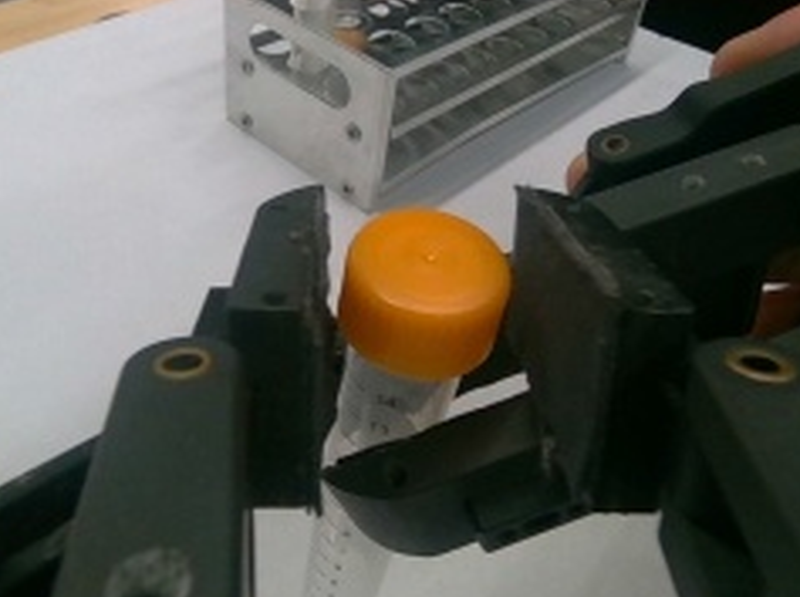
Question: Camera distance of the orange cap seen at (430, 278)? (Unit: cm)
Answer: 9.2

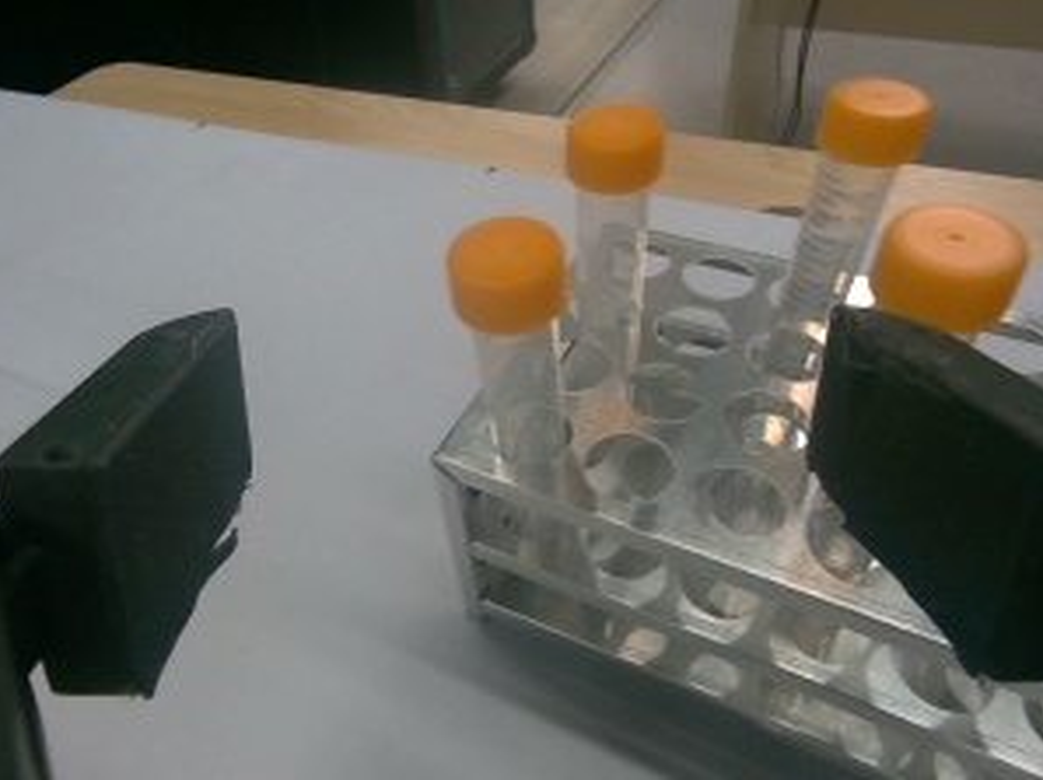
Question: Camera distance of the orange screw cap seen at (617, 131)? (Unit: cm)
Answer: 15.9

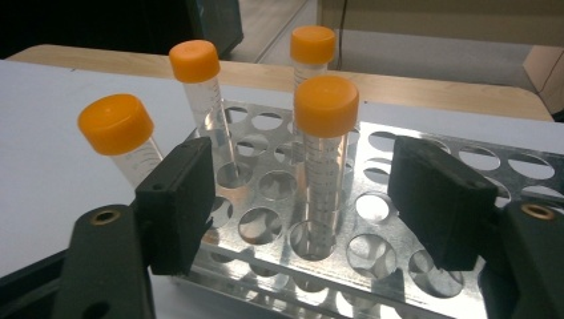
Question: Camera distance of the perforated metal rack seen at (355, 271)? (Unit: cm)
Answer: 10.8

